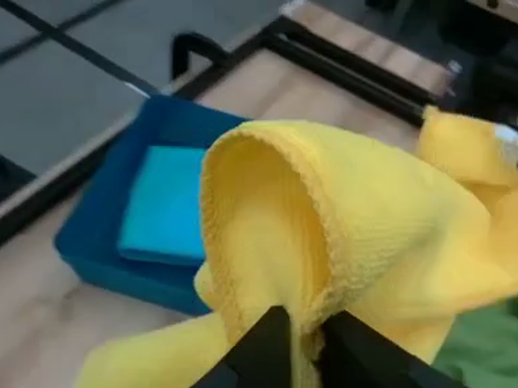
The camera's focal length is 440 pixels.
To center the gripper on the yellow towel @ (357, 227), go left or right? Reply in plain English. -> To line up with the yellow towel @ (357, 227), the gripper must shift right.
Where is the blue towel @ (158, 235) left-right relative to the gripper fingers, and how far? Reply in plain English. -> Measured left/right from the fingertips, the blue towel @ (158, 235) sits 12.4cm left.
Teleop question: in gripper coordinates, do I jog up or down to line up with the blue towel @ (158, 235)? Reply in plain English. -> For pointing at the blue towel @ (158, 235), the required vertical shift in the gripper's frame is down.
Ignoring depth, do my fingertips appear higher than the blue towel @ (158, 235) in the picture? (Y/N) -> N.
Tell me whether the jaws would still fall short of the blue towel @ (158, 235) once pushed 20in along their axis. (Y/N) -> N
